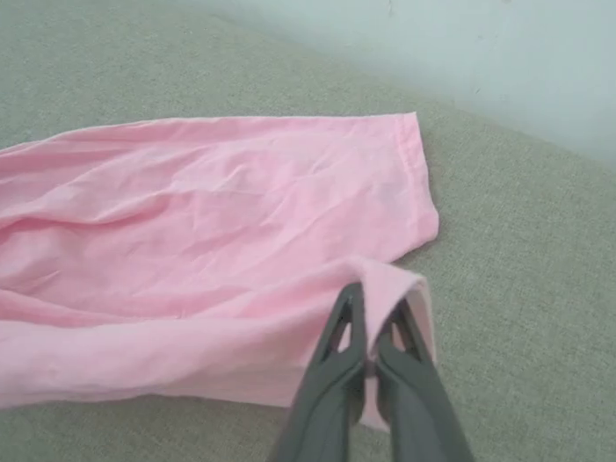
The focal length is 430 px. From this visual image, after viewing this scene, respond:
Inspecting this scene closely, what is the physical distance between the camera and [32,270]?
0.280 metres

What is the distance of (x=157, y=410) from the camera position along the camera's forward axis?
0.255 m

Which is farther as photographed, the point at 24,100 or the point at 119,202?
the point at 24,100

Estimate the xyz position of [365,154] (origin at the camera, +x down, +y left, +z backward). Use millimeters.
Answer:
(-58, -43, -328)

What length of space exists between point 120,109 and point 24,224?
138 millimetres

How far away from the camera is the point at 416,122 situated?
1.109ft

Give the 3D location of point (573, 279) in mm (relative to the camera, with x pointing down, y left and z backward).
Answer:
(33, -178, -269)

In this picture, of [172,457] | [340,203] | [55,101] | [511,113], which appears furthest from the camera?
[511,113]

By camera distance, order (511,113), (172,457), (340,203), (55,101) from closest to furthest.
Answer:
(172,457)
(340,203)
(55,101)
(511,113)

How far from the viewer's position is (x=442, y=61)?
50.0 centimetres

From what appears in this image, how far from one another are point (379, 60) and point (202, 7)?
0.304m

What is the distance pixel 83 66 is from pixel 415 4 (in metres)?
0.336

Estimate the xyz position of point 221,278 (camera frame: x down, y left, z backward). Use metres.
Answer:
(0.029, 0.052, -0.275)

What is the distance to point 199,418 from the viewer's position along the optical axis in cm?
25.0

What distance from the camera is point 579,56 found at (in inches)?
15.61

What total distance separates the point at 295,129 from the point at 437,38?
0.245 meters

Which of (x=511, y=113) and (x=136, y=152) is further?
(x=511, y=113)

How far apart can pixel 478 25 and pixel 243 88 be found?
9.95 inches

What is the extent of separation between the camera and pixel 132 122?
38.0 cm

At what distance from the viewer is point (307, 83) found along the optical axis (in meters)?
0.412

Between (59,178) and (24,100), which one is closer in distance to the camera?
(59,178)

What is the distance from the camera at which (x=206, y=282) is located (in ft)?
0.903

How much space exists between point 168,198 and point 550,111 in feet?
1.352
